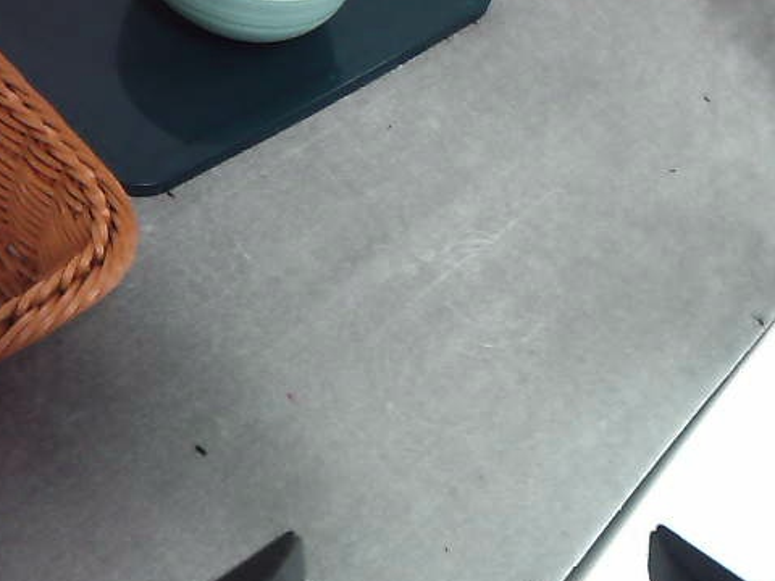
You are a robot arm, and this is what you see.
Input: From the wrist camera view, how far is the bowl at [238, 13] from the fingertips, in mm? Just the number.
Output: 318
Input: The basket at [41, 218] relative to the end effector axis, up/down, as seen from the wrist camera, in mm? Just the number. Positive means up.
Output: 27
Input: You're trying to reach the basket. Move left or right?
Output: left
